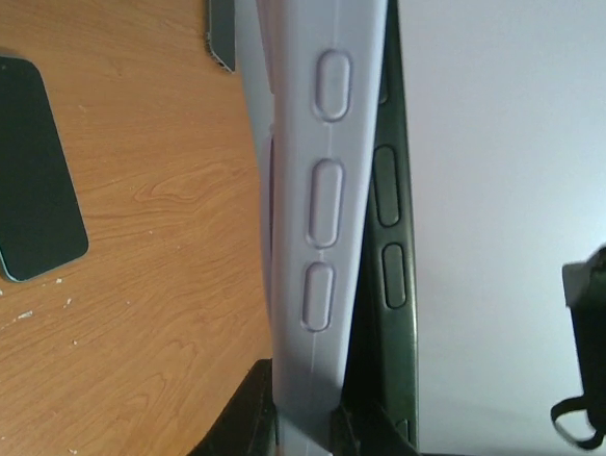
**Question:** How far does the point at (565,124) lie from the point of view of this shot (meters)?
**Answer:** Around 0.605 meters

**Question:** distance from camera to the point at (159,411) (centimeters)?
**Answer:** Around 38.8 centimeters

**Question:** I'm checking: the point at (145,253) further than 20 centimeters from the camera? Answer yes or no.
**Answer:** Yes

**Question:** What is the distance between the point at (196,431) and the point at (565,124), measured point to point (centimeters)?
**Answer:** Around 65.2 centimeters

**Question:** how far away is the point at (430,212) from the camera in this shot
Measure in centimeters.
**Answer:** Around 68.6 centimeters

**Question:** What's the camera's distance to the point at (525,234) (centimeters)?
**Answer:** Around 65.5 centimeters

